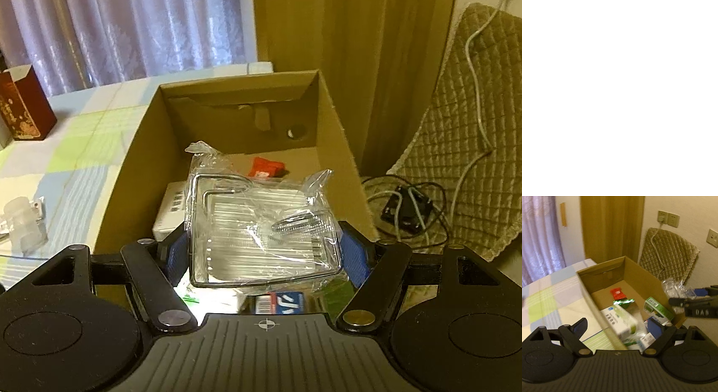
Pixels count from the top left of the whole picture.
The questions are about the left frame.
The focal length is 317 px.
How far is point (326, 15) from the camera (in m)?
0.631
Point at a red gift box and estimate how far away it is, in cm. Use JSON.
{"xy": [21, 104], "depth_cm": 46.8}
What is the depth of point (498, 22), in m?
0.452
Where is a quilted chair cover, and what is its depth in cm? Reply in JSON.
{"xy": [520, 138], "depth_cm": 42.4}
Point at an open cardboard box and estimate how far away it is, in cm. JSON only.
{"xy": [133, 180], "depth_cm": 29.7}
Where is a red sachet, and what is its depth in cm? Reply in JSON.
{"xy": [265, 167], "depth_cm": 42.0}
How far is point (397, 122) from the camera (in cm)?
87.3
